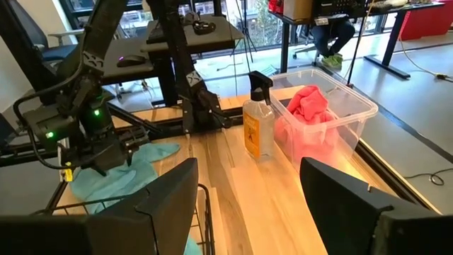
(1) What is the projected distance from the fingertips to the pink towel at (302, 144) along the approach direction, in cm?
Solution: 37.3 centimeters.
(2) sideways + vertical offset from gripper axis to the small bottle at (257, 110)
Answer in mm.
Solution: 47 millimeters to the right and 87 millimeters down.
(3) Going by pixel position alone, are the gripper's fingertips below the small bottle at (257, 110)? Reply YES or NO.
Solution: YES.
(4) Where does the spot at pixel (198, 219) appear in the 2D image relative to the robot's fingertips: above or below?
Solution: Below.
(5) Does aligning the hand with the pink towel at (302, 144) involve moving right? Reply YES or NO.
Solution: YES.
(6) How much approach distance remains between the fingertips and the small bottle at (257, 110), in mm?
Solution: 394 millimeters.
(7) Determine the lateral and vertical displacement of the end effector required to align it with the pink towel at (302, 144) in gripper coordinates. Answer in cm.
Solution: 14.9 centimeters to the right and 16.0 centimeters down.
